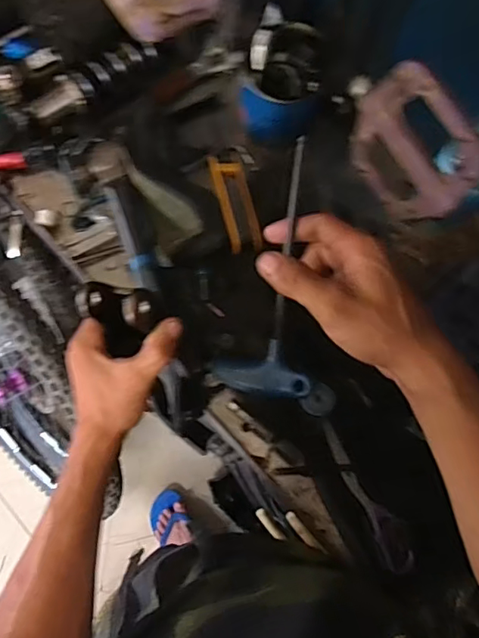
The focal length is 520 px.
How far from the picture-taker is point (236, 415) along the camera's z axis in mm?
569

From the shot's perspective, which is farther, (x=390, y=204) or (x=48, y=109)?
(x=48, y=109)

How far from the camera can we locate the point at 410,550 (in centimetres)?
54.5

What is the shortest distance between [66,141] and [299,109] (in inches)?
11.27

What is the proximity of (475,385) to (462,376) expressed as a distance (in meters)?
0.013

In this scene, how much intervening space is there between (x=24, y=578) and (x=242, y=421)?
0.271 m

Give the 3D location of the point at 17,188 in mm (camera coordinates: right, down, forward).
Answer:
(-280, -163, 635)

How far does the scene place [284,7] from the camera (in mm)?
659

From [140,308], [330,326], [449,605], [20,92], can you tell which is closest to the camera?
[330,326]

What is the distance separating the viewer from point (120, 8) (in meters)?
0.334

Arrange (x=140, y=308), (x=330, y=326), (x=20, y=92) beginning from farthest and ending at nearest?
(x=20, y=92) → (x=140, y=308) → (x=330, y=326)

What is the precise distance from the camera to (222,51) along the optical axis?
725 mm

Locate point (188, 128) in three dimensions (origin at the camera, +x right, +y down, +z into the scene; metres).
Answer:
(-0.067, -0.237, 0.664)

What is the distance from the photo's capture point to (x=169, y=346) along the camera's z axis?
408 mm

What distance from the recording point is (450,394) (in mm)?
350

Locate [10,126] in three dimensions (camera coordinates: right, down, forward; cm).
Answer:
(-28.1, -23.4, 62.1)

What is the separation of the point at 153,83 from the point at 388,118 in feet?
1.320

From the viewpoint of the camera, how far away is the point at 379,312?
0.348 metres

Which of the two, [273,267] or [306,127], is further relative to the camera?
[306,127]

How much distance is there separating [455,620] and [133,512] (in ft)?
3.116

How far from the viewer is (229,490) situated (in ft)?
3.810

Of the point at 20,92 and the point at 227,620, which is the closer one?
the point at 227,620

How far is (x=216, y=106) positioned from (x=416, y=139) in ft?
1.206
